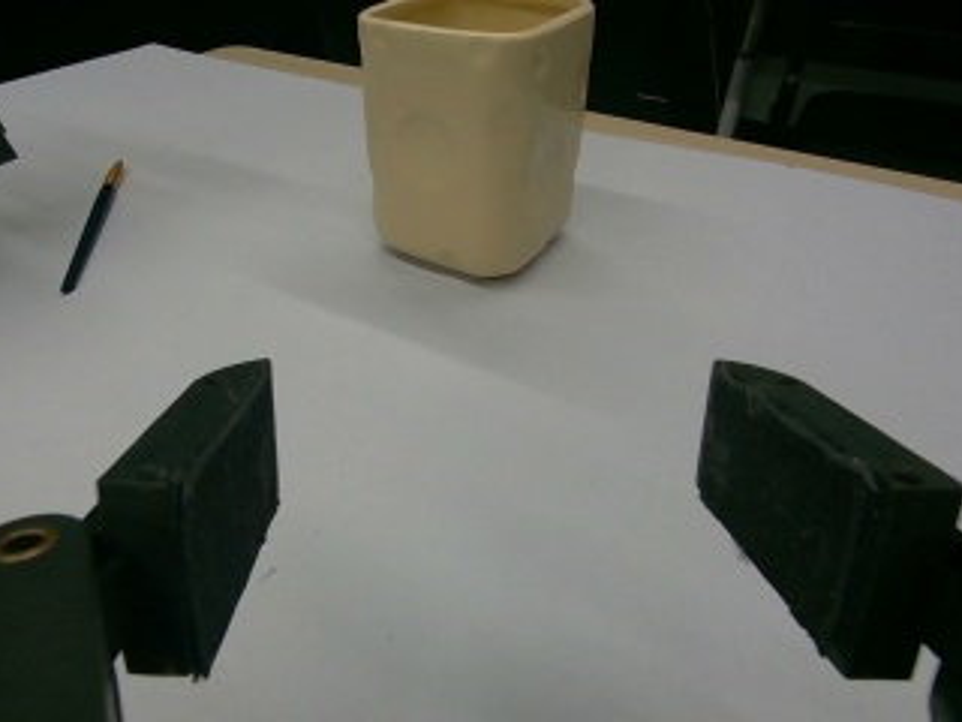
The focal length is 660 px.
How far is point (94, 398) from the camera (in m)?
0.255
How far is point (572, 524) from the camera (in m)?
0.206
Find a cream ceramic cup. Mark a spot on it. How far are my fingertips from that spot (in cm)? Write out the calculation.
Where the fingertips would meet: at (483, 398), depth ≈ 11.2 cm
Cream ceramic cup: at (473, 64), depth ≈ 24.4 cm
Forward = object depth - fingertip depth = 24.4 - 11.2 = 13.2 cm
Right of the fingertips ≈ 0.7 cm
Down from the fingertips ≈ -11.7 cm
Straight-line distance = √(forward² + right² + down²) = √(13.2² + 0.7² + (-11.7)²) = 17.7 cm
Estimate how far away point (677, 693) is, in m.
0.166
